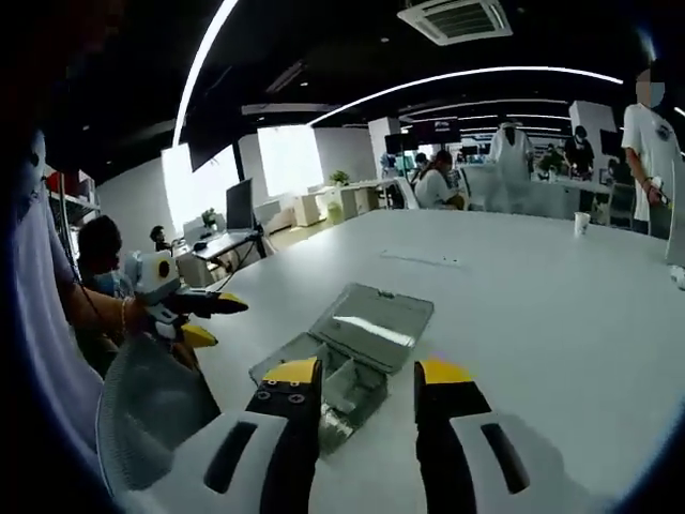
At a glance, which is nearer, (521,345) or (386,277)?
(521,345)

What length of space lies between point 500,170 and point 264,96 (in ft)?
13.782

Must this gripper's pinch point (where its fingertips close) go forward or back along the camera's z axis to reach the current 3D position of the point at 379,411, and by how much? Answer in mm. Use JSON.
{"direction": "forward", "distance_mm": 106}

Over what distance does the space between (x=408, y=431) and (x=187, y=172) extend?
5040mm

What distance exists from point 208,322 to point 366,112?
21.395 ft

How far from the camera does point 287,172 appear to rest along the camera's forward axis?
484.5cm

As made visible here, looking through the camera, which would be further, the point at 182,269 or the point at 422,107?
the point at 422,107

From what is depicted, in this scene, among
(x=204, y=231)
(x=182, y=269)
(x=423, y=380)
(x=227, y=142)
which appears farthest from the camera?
(x=204, y=231)

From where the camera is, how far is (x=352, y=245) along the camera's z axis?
0.844 metres

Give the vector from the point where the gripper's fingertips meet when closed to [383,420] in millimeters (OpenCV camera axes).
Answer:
(17, 135, 93)

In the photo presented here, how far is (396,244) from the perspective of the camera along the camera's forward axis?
774 mm

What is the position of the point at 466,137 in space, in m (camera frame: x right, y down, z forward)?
(2.740, -3.177, 4.727)

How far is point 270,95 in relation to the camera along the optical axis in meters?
3.254

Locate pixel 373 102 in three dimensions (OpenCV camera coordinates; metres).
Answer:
(0.331, -3.946, 4.611)

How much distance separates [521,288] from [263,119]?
5.550m

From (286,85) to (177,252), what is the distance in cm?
344.1

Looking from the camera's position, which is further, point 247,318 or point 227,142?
point 227,142

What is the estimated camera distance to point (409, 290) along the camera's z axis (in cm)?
48.7

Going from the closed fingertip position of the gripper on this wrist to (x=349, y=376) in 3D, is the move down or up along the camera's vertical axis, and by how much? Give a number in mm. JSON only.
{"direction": "down", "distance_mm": 94}

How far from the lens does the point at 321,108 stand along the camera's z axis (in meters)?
4.352

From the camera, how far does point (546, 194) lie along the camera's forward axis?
2.511 feet

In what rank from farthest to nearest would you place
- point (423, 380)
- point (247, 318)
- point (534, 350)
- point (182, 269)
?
point (182, 269), point (247, 318), point (534, 350), point (423, 380)

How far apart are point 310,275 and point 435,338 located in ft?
1.407

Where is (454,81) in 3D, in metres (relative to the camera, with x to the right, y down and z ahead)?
(1.978, -3.743, 3.300)

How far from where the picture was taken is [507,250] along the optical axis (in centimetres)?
56.7

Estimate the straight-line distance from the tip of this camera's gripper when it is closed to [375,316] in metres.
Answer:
0.208

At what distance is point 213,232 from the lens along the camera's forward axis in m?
2.381
